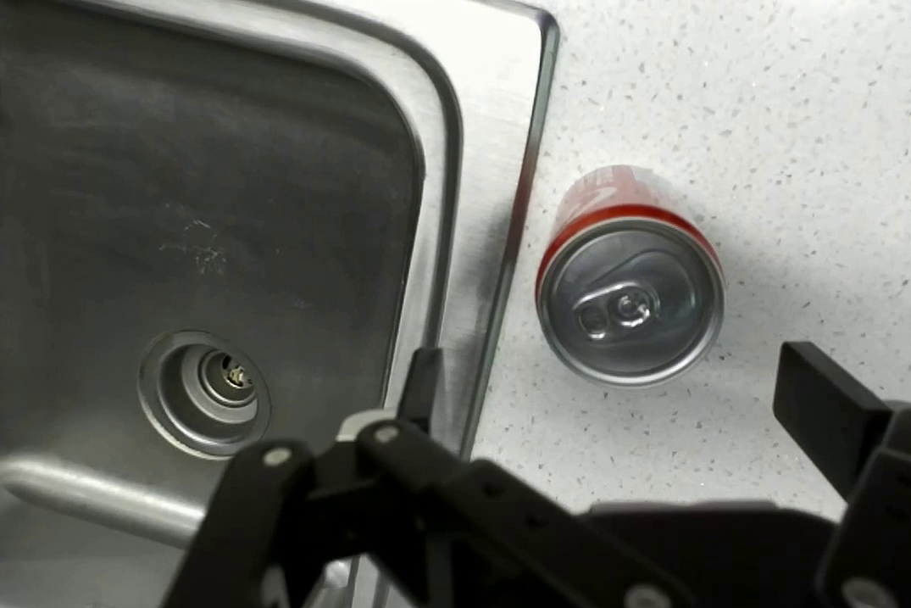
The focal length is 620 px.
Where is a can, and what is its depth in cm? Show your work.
Location: (629, 293)
Opposite edges: (545, 334), (698, 229)
Apparent size = √((698 - 545)² + (334 - 229)²) = 186 px
Real size ≈ 5.4 cm
Depth = focal length · real size / apparent size = 620 · 5.4 / 186 = 18.0 cm
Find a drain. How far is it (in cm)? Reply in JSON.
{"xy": [203, 393], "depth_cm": 54.0}
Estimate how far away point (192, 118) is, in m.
0.422
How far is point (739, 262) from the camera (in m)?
0.274
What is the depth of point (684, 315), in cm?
17.9
